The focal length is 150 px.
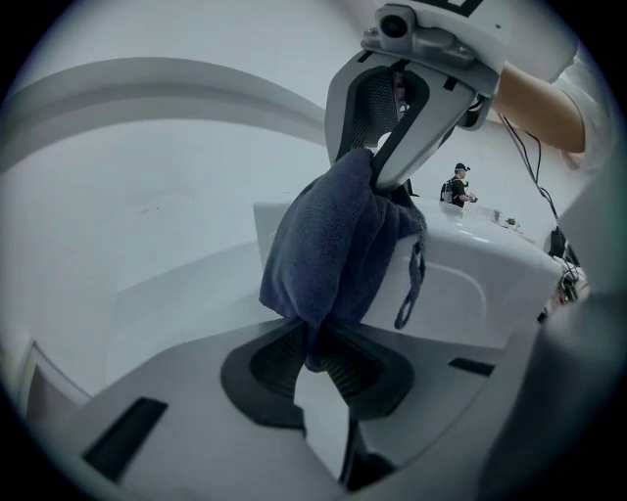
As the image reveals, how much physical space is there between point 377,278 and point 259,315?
0.931 ft

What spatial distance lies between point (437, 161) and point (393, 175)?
336.4cm

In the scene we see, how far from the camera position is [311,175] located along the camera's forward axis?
3.099 ft

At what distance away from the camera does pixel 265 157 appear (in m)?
0.651

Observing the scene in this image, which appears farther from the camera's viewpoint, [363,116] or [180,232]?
[180,232]

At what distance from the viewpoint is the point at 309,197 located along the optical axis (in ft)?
0.317

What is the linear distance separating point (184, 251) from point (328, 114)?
65.1cm

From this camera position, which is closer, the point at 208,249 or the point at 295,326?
the point at 295,326

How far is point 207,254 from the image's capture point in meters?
0.548

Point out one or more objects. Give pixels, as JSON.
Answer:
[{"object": "microwave", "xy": [480, 284]}]

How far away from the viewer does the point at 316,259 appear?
0.295 ft

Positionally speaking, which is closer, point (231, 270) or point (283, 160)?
point (231, 270)

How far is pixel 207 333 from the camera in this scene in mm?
236

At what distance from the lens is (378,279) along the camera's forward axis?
10.1cm

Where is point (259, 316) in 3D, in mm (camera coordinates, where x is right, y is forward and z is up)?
(-117, 293, -148)

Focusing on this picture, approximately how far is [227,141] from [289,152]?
362mm

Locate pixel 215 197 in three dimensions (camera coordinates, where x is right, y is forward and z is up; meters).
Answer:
(-0.401, 0.522, 0.212)

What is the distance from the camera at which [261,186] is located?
682 millimetres
